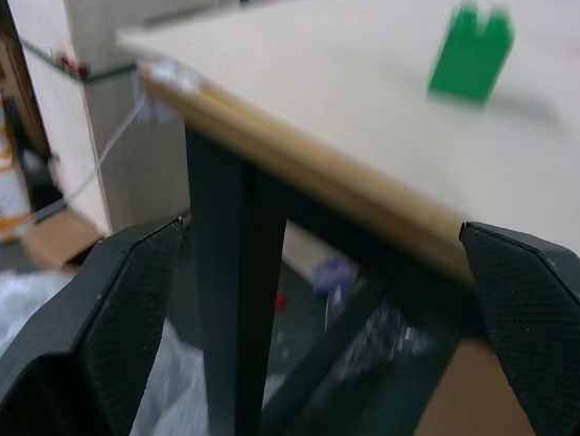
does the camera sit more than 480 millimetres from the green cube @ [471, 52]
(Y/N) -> N
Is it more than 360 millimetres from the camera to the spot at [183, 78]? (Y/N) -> N
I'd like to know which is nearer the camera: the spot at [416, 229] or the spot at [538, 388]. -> the spot at [538, 388]
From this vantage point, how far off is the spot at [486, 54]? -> 218 millimetres
